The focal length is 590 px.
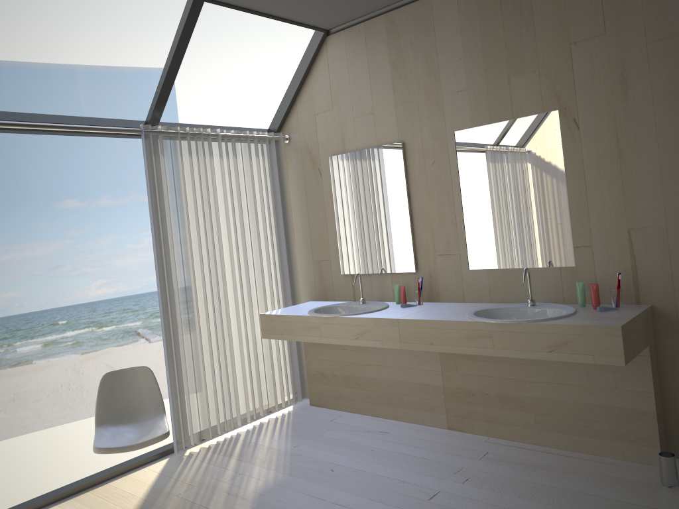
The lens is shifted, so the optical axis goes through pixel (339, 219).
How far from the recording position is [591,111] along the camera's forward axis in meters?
3.11

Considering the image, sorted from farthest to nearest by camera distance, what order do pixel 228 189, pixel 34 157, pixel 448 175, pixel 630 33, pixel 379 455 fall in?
1. pixel 34 157
2. pixel 228 189
3. pixel 448 175
4. pixel 379 455
5. pixel 630 33

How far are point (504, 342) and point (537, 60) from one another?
1.57 meters

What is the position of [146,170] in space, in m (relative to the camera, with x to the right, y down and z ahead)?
(-1.20, -0.30, 3.66)

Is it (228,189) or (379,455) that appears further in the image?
(228,189)

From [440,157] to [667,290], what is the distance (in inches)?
58.2

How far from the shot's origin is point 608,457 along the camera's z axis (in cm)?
303

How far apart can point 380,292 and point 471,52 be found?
1705 millimetres

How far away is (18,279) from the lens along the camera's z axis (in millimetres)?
12313

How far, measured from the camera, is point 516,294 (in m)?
3.45

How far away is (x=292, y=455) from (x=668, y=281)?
2290 millimetres

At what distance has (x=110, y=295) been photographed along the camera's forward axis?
13278mm

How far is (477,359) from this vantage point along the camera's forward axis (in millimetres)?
3497

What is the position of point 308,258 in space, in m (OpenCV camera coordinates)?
(-0.24, 0.30, 4.55)

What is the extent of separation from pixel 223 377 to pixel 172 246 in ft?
3.20

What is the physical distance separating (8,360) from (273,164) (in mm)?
10436

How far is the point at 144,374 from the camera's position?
3.30 meters

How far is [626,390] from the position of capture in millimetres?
2952

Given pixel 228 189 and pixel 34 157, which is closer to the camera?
pixel 228 189

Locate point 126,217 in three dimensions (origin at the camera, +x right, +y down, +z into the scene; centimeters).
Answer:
(-492, -5, 1358)

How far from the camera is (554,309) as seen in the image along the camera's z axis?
10.2 feet

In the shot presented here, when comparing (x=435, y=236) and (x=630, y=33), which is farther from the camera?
(x=435, y=236)

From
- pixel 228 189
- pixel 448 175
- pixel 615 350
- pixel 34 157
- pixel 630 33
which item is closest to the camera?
pixel 615 350
